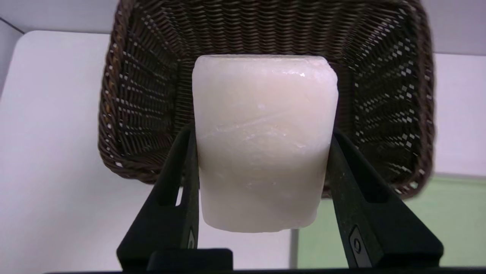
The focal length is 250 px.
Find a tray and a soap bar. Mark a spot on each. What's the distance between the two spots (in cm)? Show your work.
Tray: pixel (437, 217), depth ≈ 28.7 cm
Soap bar: pixel (263, 140), depth ≈ 11.2 cm
Offset across the image ≈ 24.0 cm
Depth offset = 28.7 − 11.2 = 17.5 cm
Straight-line distance = √(offset across the image² + depth offset²) = √(24.0² + 17.5²) = 29.7 cm
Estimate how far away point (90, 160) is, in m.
0.327
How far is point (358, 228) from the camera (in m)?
0.084
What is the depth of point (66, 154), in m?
0.331
